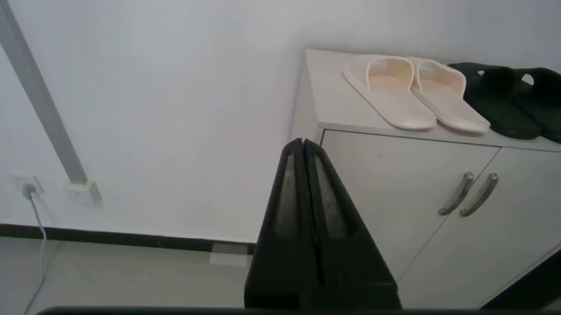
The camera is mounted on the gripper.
Tell me how much more distant the point at (178, 227) is than the point at (413, 61).

Around 0.546 m, I think.

Which has the larger distance to the camera, the point at (115, 213) or the point at (432, 77)?

The point at (115, 213) is the farther one.

How far are the point at (150, 186) and the point at (413, 61) from each other?

It comes to 0.783 m.

From the camera, how far is the point at (93, 76)?

I'd estimate 0.658 m.

Report the point-to-point distance between the point at (115, 213) and the point at (178, 227).

roughly 0.210 m

